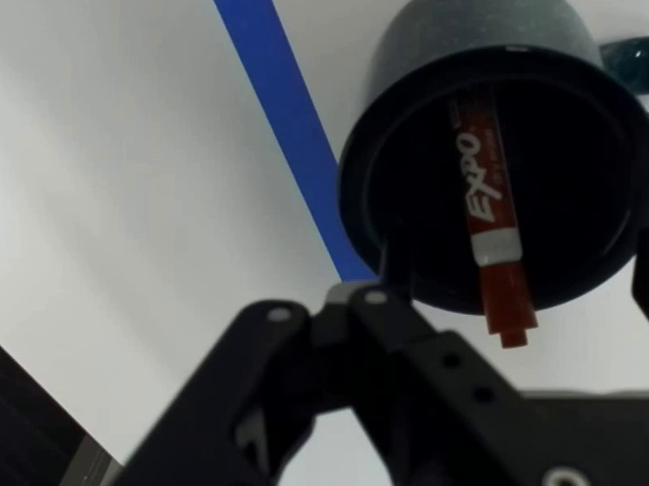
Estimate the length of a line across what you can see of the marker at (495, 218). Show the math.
Real size ≈ 1.7 cm
Opposite edges: (466, 225), (515, 215)
Apparent size = √((515 - 466)² + (225 - 215)²) = 50 px
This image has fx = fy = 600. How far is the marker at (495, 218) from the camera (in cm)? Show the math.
Distance from the camera = focal length × real size / apparent size = 600 × 1.7 / 50 = 20.4 cm
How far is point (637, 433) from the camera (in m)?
0.088
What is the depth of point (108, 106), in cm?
27.8
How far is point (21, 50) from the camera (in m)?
0.264
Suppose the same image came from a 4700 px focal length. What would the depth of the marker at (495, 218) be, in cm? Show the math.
Distance from the camera = focal length × real size / apparent size = 4700 × 1.7 / 50 = 159.8 cm
